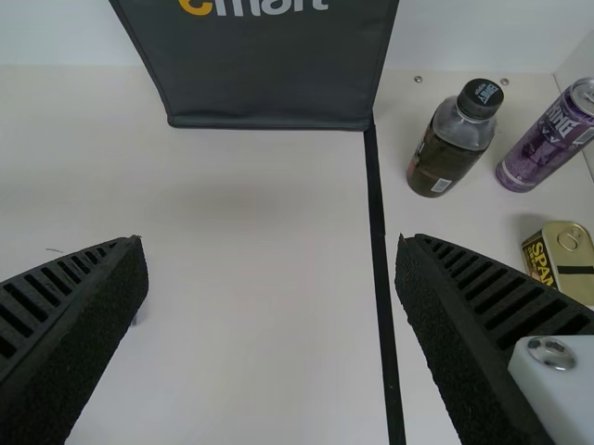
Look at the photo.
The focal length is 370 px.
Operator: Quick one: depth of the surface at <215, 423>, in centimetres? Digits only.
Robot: 37.9
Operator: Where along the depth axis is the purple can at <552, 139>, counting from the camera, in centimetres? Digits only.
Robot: 41.1
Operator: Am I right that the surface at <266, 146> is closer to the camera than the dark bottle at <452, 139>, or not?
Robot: Nope.
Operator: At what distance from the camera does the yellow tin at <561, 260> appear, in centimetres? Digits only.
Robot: 41.3
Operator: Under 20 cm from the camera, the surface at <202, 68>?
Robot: Nope.
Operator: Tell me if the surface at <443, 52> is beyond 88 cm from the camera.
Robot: Nope.
